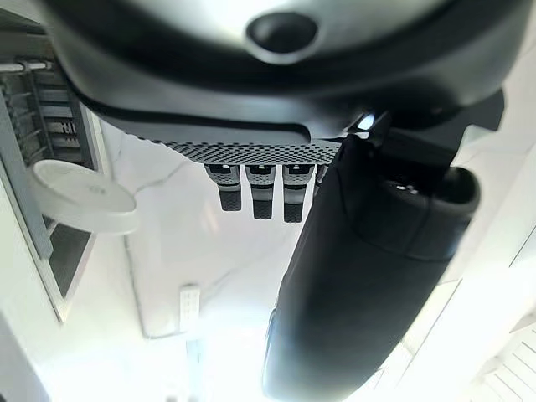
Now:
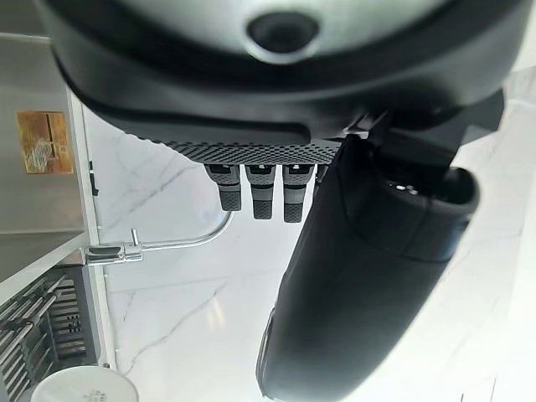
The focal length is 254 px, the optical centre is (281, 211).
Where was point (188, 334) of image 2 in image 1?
[186, 182]
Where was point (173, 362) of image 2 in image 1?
[171, 205]
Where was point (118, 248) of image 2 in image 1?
hidden
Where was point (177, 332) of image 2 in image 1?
[174, 177]
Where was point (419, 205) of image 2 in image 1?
on the gripper
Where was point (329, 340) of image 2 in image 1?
on the gripper
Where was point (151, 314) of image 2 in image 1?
[148, 152]
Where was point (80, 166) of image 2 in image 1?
out of view
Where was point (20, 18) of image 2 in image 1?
out of view
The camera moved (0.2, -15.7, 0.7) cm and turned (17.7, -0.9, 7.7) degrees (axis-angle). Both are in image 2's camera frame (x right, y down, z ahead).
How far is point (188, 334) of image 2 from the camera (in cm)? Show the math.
In image 1: (186, 182)
Lens distortion: small
Corrected for the turn = (186, 182) rotated by (-17.7, 0.9, -7.7) degrees = (191, 274)
Parallax in y = 274 - 334 = -60 px
Pixels from centre = 274 - 211 = 63 px
Depth = (focal length * move down - pixels from centre * move ahead) / parallax = (254 * (-15.7) - 63 * 0.7) / (-60) = (-3987.8 - 44.1) / (-60) = -4031.9 / (-60) = 67.2 cm
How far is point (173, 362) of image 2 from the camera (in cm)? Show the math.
In image 1: (171, 205)
Lens distortion: small
Corrected for the turn = (171, 205) rotated by (-17.7, 0.9, -7.7) degrees = (176, 301)
Parallax in y = 301 - 362 = -61 px
Pixels from centre = 301 - 211 = 90 px
Depth = (focal length * move down - pixels from centre * move ahead) / parallax = (254 * (-15.7) - 90 * 0.7) / (-61) = (-3987.8 - 63) / (-61) = -4050.8 / (-61) = 66.4 cm
